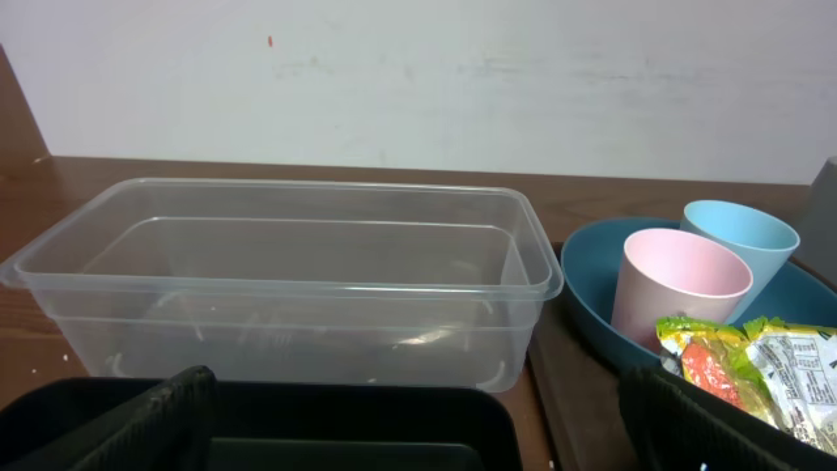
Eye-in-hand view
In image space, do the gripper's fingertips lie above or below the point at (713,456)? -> Above.
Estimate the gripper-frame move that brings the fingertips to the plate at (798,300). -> Right: 29.2cm / down: 11.6cm / forward: 20.1cm.
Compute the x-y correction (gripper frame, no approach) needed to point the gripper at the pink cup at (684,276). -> Right: 18.6cm / down: 8.4cm.
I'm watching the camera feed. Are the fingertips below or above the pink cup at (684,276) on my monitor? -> Below.
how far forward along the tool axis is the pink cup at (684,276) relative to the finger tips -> 18.4cm.
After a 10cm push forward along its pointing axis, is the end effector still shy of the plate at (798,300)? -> Yep.
